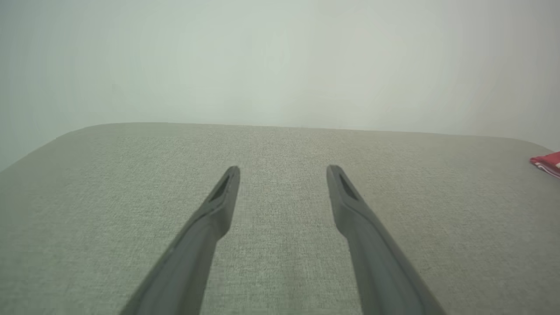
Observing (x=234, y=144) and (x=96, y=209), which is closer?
(x=96, y=209)

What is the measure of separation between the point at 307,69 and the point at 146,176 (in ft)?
1.401

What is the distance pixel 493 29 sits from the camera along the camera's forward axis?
0.486 m

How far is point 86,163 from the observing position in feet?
0.865

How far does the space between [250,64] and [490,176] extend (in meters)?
0.496

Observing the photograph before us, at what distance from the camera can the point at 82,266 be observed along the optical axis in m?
0.155

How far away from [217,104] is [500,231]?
0.555 meters

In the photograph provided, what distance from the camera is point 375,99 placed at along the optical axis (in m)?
0.564

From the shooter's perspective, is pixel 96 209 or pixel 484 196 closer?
pixel 96 209

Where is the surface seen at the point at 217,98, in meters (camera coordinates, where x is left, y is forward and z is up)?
(0.156, 0.525, 0.172)

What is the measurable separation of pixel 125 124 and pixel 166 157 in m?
0.201

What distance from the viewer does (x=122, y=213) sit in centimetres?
19.7

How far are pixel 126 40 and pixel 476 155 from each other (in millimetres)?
723

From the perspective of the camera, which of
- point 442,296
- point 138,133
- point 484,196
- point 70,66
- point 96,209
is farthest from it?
point 70,66

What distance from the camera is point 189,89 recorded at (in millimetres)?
506

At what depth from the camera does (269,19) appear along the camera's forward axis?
0.448 m

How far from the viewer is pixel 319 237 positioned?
7.48 inches

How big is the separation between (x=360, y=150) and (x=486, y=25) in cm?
52.1

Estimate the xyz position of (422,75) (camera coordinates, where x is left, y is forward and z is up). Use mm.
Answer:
(-371, 538, 238)

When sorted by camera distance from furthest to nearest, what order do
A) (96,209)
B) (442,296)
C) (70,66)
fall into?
(70,66), (96,209), (442,296)

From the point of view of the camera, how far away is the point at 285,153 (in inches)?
11.90

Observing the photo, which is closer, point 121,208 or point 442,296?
point 442,296

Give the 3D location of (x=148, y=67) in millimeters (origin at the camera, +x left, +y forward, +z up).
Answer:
(299, 470, 227)
